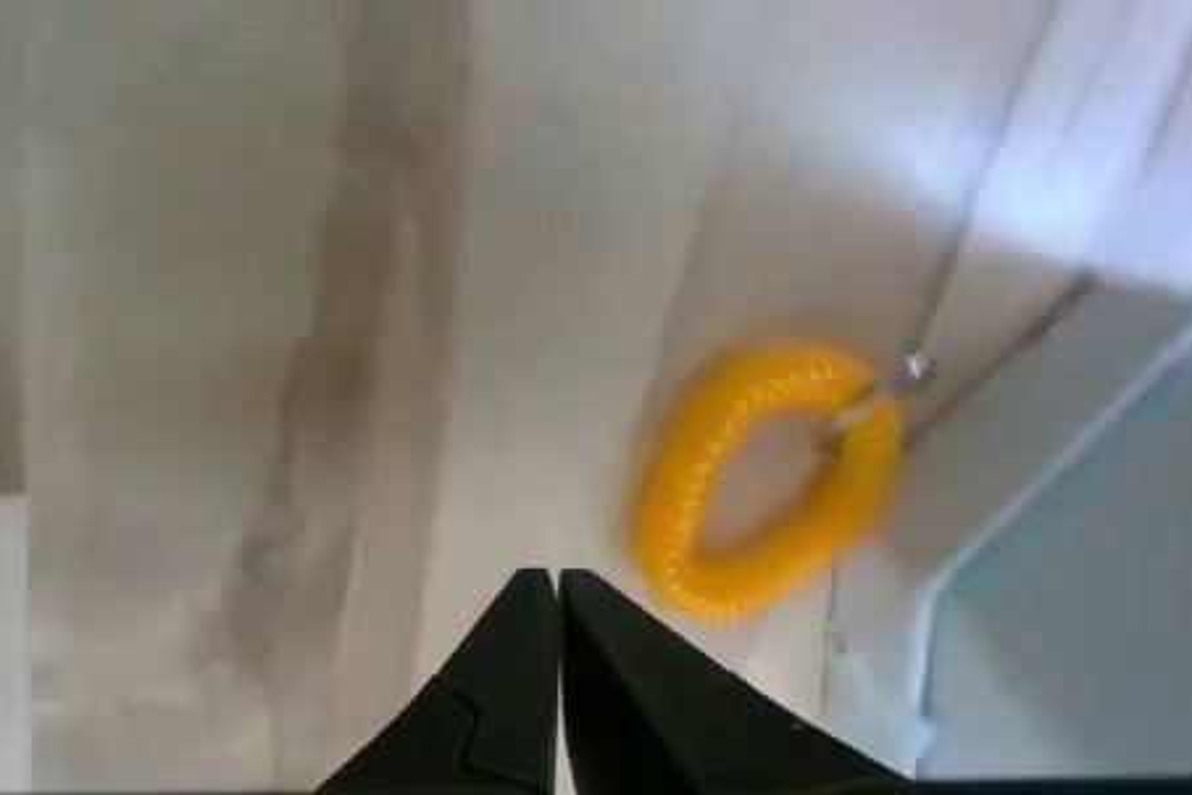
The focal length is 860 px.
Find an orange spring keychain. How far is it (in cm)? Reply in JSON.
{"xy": [772, 377], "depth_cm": 14.1}
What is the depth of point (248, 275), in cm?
10.6
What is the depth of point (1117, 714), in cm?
12.4
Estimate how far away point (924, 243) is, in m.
0.15
